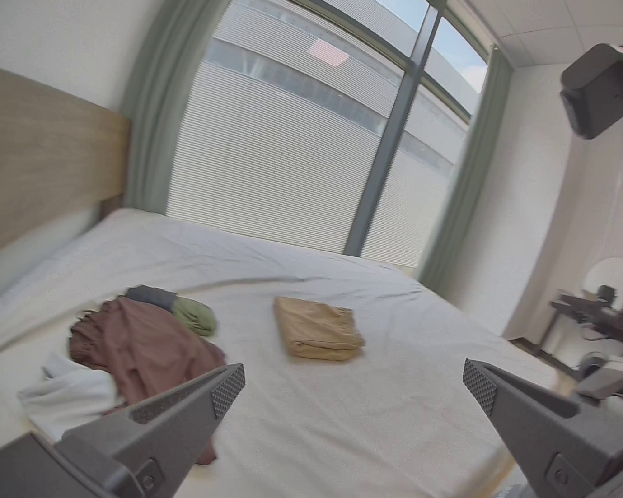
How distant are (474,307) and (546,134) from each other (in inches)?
71.51

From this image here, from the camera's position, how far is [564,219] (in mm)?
1408

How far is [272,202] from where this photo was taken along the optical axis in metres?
1.590

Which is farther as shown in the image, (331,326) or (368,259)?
(368,259)

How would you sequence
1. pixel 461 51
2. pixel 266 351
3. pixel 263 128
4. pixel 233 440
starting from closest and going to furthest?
pixel 233 440 < pixel 266 351 < pixel 263 128 < pixel 461 51

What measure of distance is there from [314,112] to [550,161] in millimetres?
2067

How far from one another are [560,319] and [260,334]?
2.765m

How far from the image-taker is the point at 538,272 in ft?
4.813

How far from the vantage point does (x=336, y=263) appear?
1441 mm

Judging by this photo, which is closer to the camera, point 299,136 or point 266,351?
point 266,351

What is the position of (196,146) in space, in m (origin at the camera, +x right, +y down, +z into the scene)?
(-0.714, -0.617, 1.308)

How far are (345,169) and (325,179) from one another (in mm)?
175

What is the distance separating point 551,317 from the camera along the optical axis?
1555mm

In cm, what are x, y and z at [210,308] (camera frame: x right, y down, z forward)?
(-29.0, 16.8, 64.2)

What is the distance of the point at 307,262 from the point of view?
51.77 inches

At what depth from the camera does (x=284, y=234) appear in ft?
5.570

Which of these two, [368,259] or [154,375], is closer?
[154,375]

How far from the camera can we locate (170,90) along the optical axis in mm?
999

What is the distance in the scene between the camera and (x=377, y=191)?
5.545 feet

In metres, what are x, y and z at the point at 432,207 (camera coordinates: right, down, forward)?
(1.115, -0.390, 1.971)

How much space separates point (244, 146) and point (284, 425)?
147.2 cm

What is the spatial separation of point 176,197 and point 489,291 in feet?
8.461

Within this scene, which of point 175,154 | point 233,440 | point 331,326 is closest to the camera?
point 233,440
